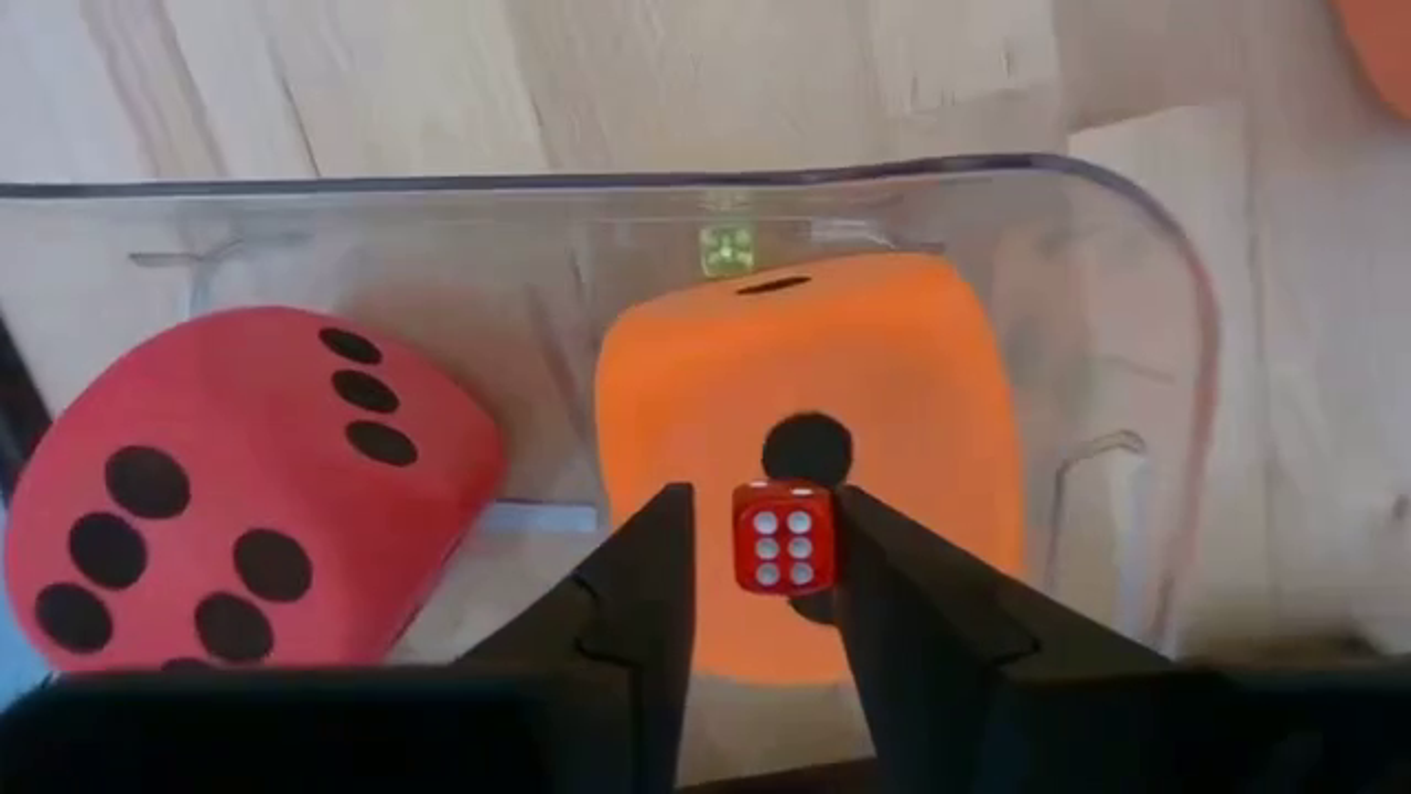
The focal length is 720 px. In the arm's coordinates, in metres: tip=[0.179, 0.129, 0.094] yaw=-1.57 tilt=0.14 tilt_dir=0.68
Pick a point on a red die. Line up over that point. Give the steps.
Red die: pixel (785, 554)
Going straight down, the gripper lands at: (771, 512)
Error right in the picture ≈ 0.002 m
Error up in the picture ≈ -0.001 m
Picture right, in the arm's axes = (cos(yaw), sin(yaw)) = (cos(-1.57), sin(-1.57)) = (0.001, -1.000)
Picture up, in the arm's axes = (-sin(yaw), cos(yaw)) = (1.000, 0.001)
Move = error right * picture right + error up * picture up = 0.002 * (0.001, -1.000) + (-0.001) * (1.000, 0.001) = (-0.001, -0.002) m
New position = tip + move = (0.179, 0.129) + (-0.001, -0.002) = (0.178, 0.127) m
Length of the move = sqrt((-0.001)^2 + (-0.002)^2) = 0.002 m
Lined up to begin with (within 0.02 m)? 0.002 < 0.02, so yes
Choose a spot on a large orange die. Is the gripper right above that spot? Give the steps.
Large orange die: pixel (810, 371)
Going straight down, the gripper lands at: (771, 512)
Error right in the picture ≈ 0.007 m
Error up in the picture ≈ 0.015 m
Picture right, in the arm's axes = (cos(yaw), sin(yaw)) = (cos(-1.57), sin(-1.57)) = (0.001, -1.000)
Picture up, in the arm's axes = (-sin(yaw), cos(yaw)) = (1.000, 0.001)
Move = error right * picture right + error up * picture up = 0.007 * (0.001, -1.000) + 0.015 * (1.000, 0.001) = (0.015, -0.007) m
New position = tip + move = (0.179, 0.129) + (0.015, -0.007) = (0.194, 0.122) m
Length of the move = sqrt(0.015^2 + (-0.007)^2) = 0.017 m
Lined up (within 0.02 m)? 0.017 < 0.02, so yes
